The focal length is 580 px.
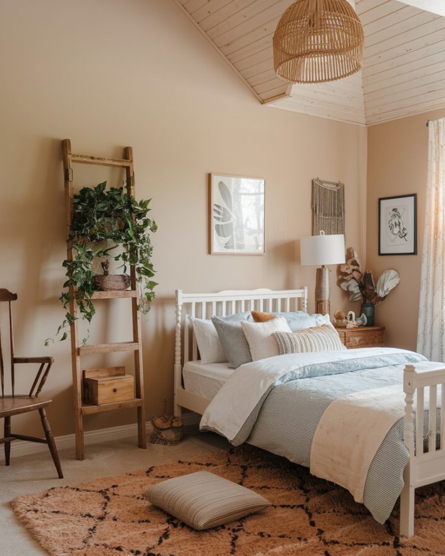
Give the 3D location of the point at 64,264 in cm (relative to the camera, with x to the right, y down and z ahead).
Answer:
(-99, -8, 364)

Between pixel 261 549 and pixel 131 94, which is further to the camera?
pixel 131 94

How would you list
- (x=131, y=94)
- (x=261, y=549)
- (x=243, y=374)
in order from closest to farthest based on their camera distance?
(x=261, y=549)
(x=243, y=374)
(x=131, y=94)

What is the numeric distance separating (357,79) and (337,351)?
2597mm

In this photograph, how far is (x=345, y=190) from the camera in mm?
5513

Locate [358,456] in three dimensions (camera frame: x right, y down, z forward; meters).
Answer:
(0.63, 0.83, 2.67)

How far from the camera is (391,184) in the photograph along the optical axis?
5419 millimetres

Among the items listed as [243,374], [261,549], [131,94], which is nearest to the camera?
[261,549]

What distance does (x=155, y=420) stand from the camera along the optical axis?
407 cm

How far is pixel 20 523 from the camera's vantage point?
2733 millimetres

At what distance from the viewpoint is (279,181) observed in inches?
199

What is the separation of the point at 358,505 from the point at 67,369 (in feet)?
6.81

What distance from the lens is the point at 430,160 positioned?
4.98 meters

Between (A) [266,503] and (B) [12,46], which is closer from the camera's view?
(A) [266,503]

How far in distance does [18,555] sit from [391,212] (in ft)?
13.9

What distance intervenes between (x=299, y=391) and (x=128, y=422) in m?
1.58

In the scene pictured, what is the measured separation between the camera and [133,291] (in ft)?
12.8

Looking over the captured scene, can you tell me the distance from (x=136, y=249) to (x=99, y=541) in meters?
1.93

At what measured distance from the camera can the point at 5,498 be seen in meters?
3.04

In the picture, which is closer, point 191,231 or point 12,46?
point 12,46

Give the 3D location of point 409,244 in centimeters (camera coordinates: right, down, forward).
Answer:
(167, -30, 525)

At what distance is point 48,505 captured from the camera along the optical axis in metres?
2.91

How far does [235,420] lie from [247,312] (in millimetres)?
1190
